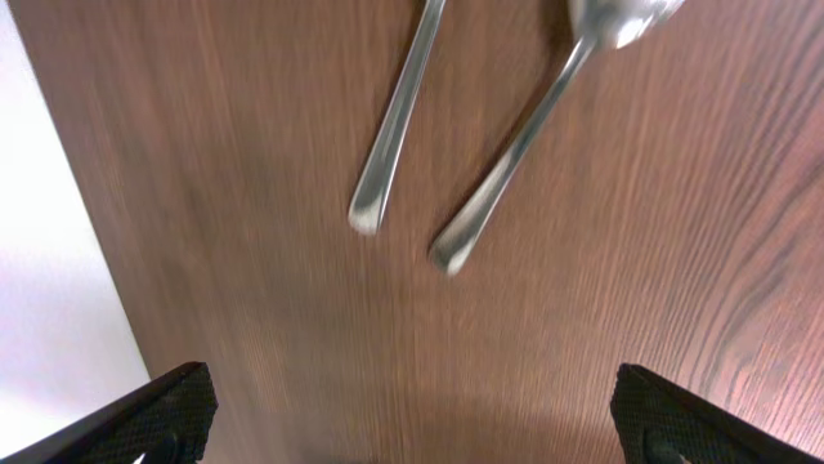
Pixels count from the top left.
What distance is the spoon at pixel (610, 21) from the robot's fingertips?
6.2 in
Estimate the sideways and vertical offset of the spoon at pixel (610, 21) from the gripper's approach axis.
3.1 in to the right, 3.1 in up
